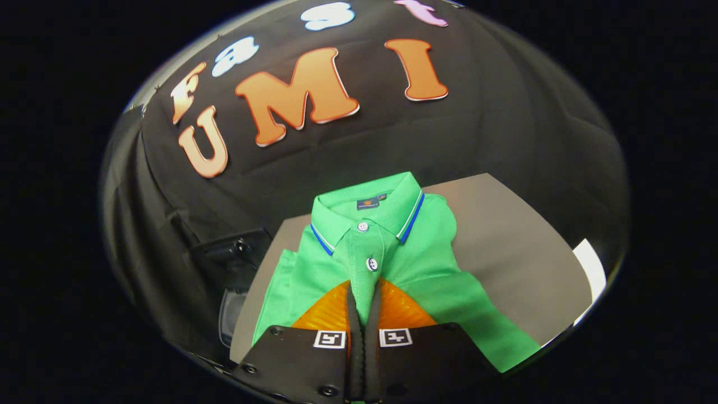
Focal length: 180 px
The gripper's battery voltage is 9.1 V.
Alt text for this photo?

Fisheye view of a gripper in front of a green polo shirt on a grey surface, with colourful letters on a black backdrop.

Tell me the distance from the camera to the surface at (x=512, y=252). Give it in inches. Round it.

6

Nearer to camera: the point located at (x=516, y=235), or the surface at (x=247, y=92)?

point located at (x=516, y=235)

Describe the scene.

A wide fisheye view shows a green collared shirt lying on a grey surface, with a gripper with orange fingers reaching in from the bottom. Behind it, a black backdrop carries large colourful letters. The area outside the round view is black.

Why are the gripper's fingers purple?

They aren't purple; they are orange with dark edges.

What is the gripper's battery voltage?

9.1 V

